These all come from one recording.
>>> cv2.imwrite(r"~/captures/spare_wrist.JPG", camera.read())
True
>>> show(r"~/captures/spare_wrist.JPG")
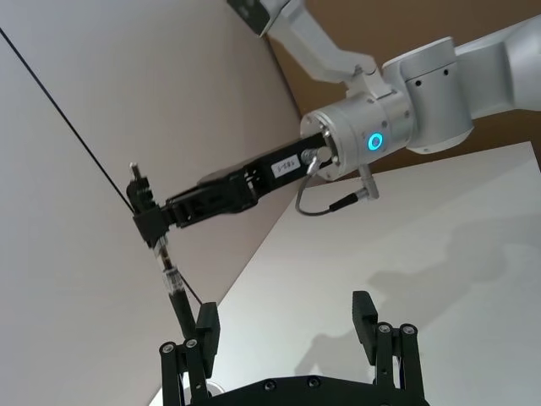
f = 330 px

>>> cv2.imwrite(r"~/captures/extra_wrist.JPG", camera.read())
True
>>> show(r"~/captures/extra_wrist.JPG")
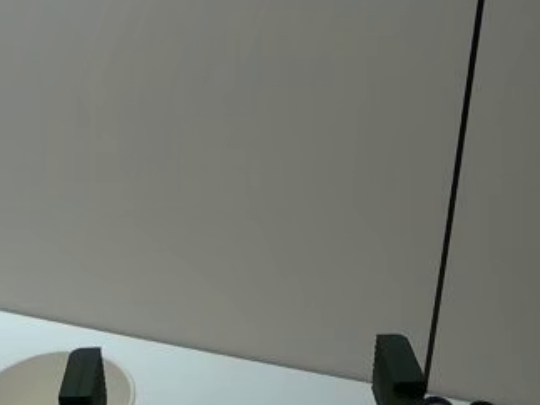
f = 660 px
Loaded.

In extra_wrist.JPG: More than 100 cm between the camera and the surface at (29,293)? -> No.
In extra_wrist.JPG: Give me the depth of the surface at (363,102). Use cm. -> 48.0 cm.
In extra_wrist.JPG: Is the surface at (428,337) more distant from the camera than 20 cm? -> Yes.
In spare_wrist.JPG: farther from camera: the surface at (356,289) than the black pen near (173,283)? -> Yes.
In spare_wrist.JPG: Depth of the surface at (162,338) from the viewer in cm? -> 51.5 cm.
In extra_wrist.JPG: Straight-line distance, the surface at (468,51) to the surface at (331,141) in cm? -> 11.5 cm.
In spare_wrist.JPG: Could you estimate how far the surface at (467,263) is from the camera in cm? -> 43.8 cm.
